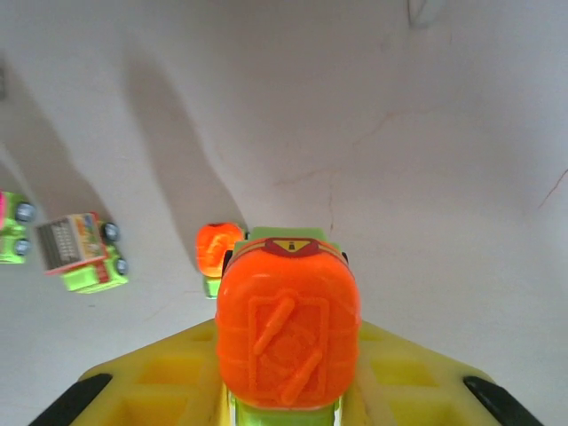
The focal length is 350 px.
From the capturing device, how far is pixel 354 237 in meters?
0.21

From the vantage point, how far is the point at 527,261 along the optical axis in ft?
0.67

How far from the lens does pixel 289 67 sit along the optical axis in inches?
8.50

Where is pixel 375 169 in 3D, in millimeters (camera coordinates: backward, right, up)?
(-212, 57, 27)

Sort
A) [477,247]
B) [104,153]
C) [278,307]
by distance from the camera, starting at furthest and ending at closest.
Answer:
[104,153] > [477,247] > [278,307]

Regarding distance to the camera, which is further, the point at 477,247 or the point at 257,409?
the point at 477,247

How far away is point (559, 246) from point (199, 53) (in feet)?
0.81

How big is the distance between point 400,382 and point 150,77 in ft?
0.74

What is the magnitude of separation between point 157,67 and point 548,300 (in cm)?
28.0

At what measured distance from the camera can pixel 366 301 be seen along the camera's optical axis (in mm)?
215

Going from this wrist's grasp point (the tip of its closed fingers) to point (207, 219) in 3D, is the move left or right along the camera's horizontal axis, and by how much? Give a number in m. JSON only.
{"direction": "left", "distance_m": 0.049}

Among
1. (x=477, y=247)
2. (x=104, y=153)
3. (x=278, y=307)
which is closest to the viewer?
(x=278, y=307)

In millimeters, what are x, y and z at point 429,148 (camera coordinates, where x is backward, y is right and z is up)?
(-209, 89, 39)

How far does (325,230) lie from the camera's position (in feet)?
0.71

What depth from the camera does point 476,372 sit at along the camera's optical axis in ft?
0.21

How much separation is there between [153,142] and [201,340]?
7.02 inches

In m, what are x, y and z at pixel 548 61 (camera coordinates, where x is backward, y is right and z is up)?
(-0.201, 0.155, 0.088)

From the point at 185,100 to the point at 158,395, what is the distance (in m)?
0.20

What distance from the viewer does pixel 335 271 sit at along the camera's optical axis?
60 millimetres

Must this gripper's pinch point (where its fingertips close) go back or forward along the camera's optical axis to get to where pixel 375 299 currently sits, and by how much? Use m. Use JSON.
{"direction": "forward", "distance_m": 0.120}

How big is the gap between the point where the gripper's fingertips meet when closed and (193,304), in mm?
147

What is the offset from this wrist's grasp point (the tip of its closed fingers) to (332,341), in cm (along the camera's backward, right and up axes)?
(3.4, 0.7, 1.2)

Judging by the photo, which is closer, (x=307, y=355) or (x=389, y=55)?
(x=307, y=355)

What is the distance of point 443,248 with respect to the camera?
21.0cm

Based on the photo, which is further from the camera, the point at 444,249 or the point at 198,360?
the point at 444,249

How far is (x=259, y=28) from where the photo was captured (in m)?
0.22

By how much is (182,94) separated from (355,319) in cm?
20.3
